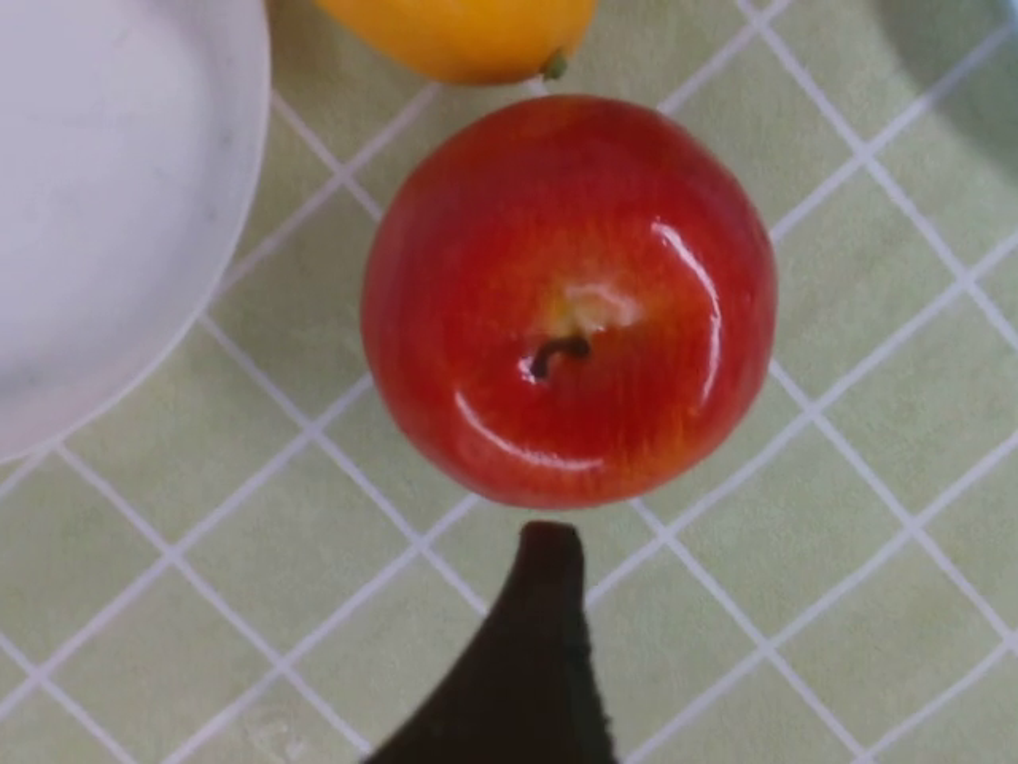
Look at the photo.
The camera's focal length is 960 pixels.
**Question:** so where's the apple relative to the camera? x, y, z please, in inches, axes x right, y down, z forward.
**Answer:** (0.5, -0.7, 6.8)

